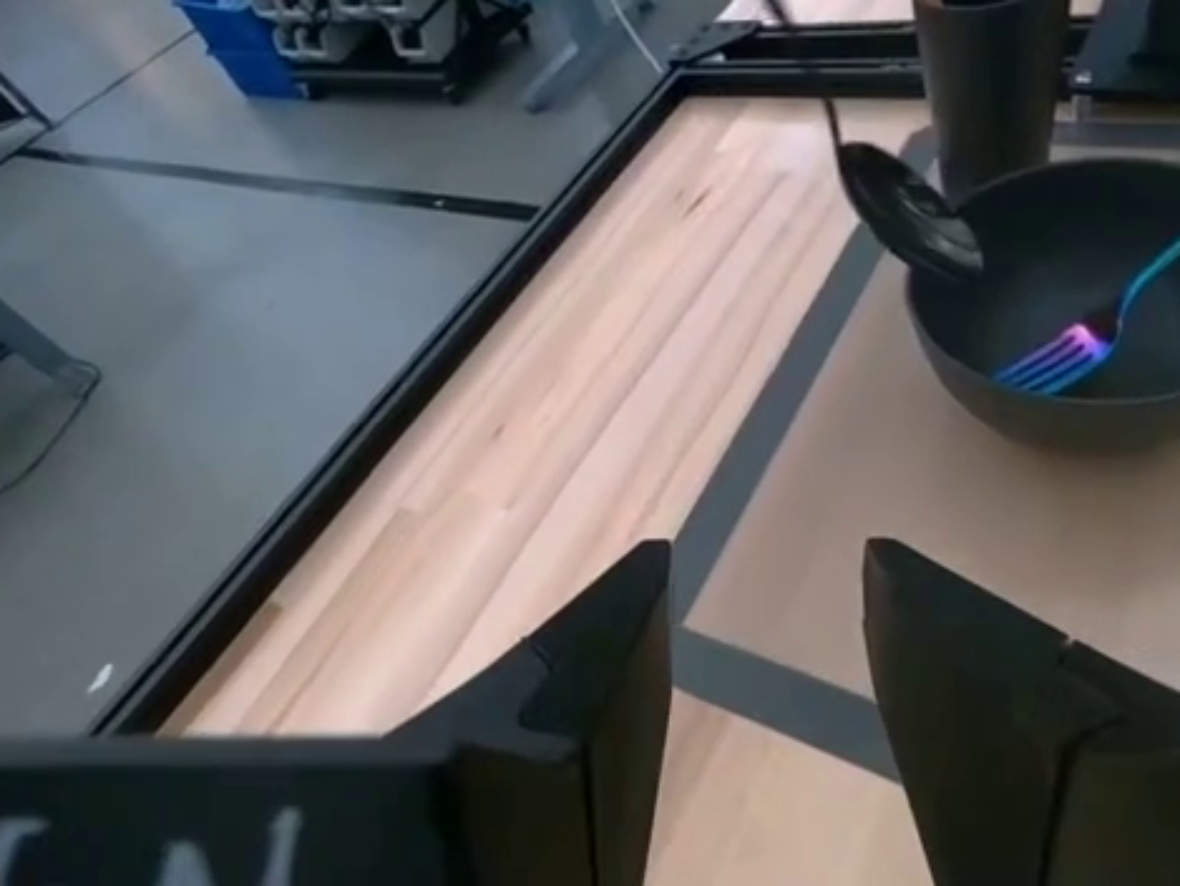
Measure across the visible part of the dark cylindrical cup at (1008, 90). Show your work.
True span ≈ 6.5 cm
Edge pixels: (927, 90), (1057, 90)
Span in pixels = 1057 − 927 = 130 px
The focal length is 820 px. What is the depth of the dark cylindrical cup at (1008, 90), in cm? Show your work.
Distance = focal length × true span ÷ span in pixels = 820 × 6.5 ÷ 130 = 41.0 cm
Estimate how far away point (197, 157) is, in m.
3.27
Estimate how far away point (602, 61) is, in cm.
287.8
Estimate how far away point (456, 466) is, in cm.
47.0
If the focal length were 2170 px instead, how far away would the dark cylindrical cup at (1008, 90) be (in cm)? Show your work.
Distance = focal length × true span ÷ span in pixels = 2170 × 6.5 ÷ 130 = 108.5 cm
